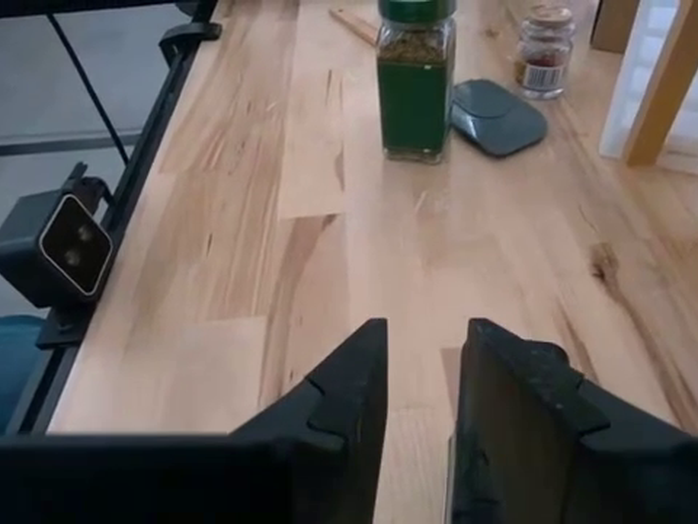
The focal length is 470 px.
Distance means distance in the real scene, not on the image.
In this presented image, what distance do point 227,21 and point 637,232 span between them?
465 millimetres

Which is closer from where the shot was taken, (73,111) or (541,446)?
(541,446)

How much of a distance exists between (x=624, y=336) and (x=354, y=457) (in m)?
0.214

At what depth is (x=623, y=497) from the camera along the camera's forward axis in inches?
1.92

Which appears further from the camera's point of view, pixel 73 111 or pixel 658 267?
pixel 73 111

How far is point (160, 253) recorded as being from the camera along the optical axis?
0.980ft

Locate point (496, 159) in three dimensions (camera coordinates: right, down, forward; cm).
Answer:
(10.3, -7.1, 32.0)

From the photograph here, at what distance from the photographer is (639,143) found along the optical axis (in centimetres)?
27.9

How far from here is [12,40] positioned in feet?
8.887

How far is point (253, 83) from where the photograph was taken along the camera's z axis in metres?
0.425

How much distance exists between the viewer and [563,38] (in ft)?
1.083

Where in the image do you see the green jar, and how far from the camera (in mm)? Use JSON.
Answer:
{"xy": [413, 80], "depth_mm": 280}

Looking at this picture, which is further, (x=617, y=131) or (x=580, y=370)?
(x=617, y=131)

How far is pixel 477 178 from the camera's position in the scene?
1.019 ft

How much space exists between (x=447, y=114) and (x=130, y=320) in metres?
0.225

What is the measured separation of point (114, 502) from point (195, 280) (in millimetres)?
255

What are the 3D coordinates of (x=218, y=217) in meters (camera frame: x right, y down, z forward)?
(-0.083, -0.029, 0.314)

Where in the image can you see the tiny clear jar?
(546, 48)

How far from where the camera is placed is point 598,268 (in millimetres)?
252
